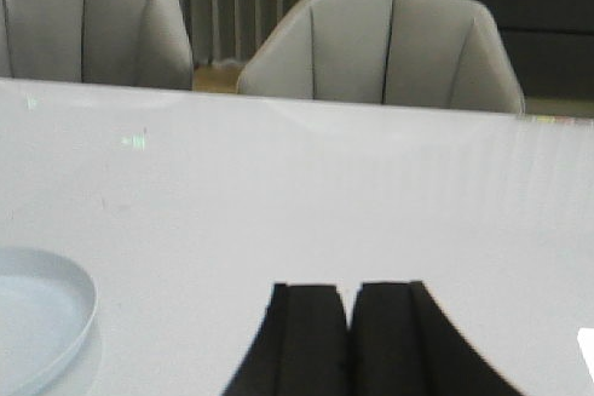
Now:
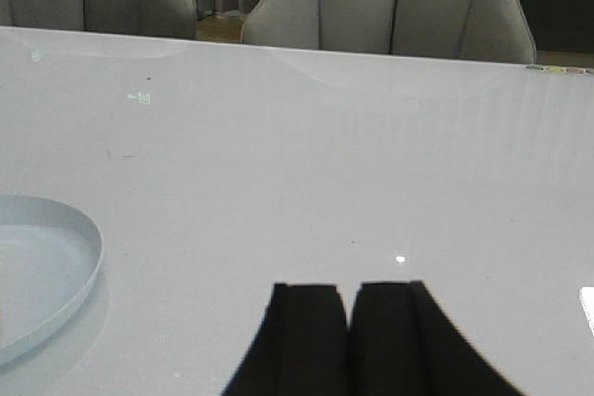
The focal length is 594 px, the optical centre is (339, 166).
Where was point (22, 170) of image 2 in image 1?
[17, 220]
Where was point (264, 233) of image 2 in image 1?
[259, 281]
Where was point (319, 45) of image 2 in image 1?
[313, 95]
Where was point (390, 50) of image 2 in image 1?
[382, 99]
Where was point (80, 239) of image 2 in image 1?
[74, 289]
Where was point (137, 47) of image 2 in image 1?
[134, 99]
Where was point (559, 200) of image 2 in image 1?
[552, 246]
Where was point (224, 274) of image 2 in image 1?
[218, 323]
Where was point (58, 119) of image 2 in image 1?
[55, 169]
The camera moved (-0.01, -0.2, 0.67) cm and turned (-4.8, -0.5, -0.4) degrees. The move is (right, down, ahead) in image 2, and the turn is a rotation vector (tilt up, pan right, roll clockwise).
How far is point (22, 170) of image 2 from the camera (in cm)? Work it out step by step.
Same point in image 1: (17, 220)
Lens distortion: small
Without the rotation = (17, 220) rotated by (4.8, 0.5, 0.4) degrees = (25, 168)
Disparity in x = 25 - 22 = 3 px, too small to triangulate
Estimated depth ≈ 52.4 cm
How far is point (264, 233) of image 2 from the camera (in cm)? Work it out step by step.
Same point in image 1: (259, 281)
Lens distortion: small
Without the rotation = (259, 281) rotated by (4.8, 0.5, 0.4) degrees = (265, 229)
Disparity in y = 229 - 233 = -4 px, too small to triangulate
Estimated depth ≈ 45.4 cm
